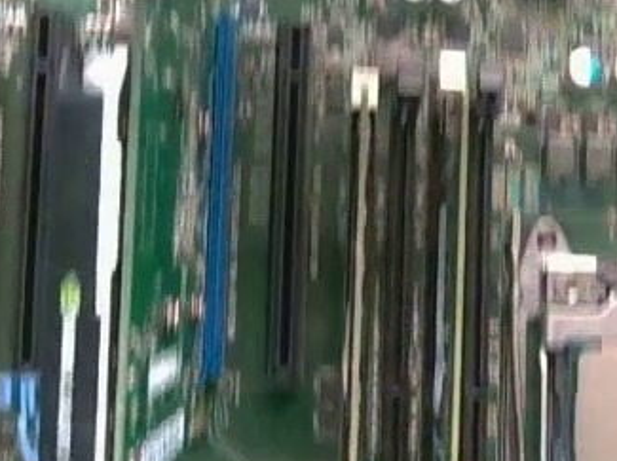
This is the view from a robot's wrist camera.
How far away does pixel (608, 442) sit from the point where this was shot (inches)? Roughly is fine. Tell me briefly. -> The depth of pixel (608, 442) is 7in.
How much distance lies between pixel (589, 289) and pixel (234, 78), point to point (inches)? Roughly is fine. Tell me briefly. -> Pixel (589, 289) and pixel (234, 78) sit about 4in from each other.
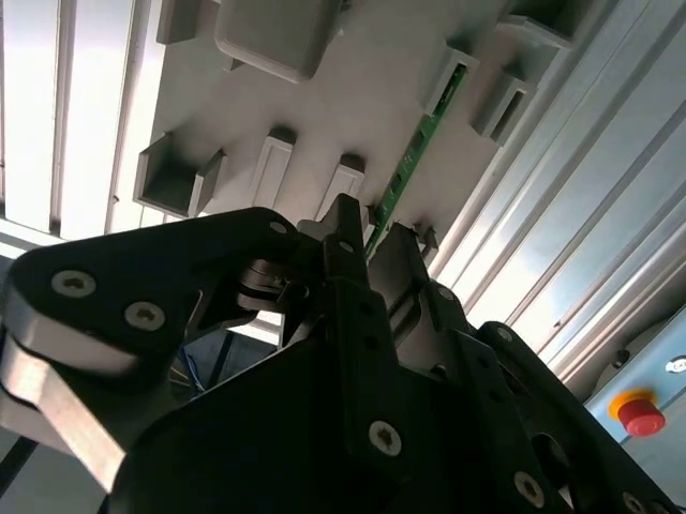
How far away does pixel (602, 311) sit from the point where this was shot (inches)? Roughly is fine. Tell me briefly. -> The depth of pixel (602, 311) is 13in.
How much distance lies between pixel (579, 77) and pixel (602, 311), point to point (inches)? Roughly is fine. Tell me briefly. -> Pixel (579, 77) and pixel (602, 311) sit about 7in from each other.
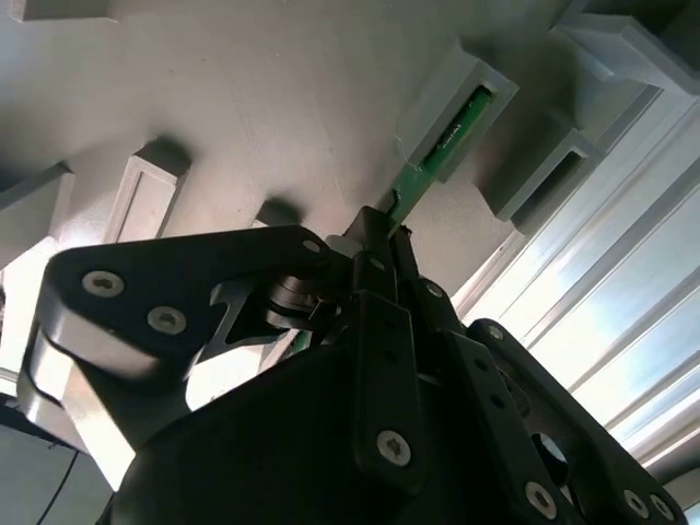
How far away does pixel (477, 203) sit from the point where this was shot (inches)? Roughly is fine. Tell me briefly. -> The depth of pixel (477, 203) is 7in.
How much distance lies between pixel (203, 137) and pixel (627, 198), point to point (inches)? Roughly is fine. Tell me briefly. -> Pixel (203, 137) and pixel (627, 198) sit about 6in from each other.
